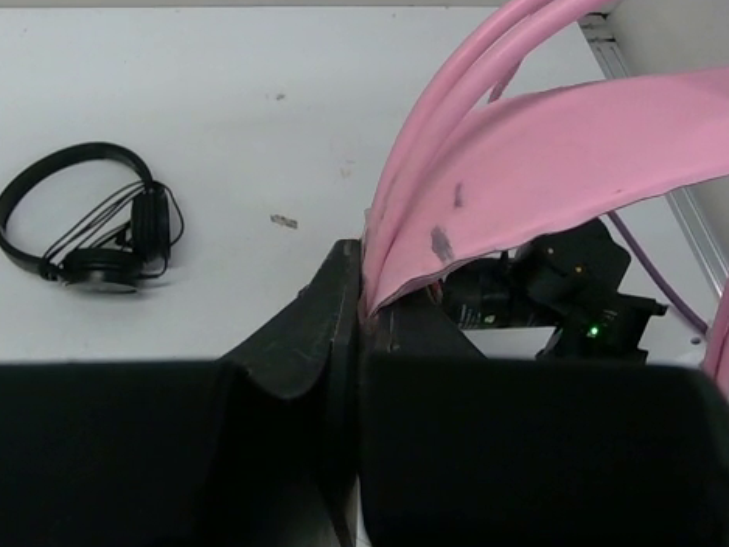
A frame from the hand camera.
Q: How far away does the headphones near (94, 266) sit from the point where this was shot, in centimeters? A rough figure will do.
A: 53 centimeters.
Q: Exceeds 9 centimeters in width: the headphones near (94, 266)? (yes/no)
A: Yes.
